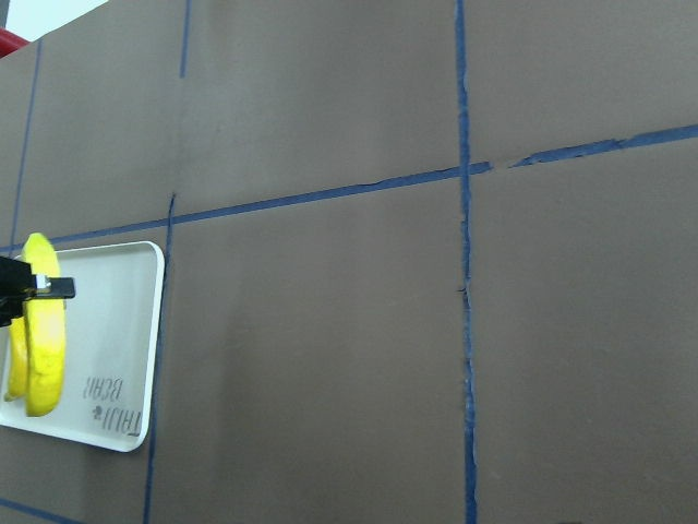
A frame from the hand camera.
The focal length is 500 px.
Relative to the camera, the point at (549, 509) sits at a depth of three hundred ninety-three millimetres.
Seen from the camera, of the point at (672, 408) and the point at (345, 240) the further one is the point at (345, 240).
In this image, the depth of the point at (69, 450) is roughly seven hundred three millimetres.
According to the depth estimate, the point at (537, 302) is four hundred twenty-two millimetres from the camera.
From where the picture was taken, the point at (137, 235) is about seven hundred three millimetres away.
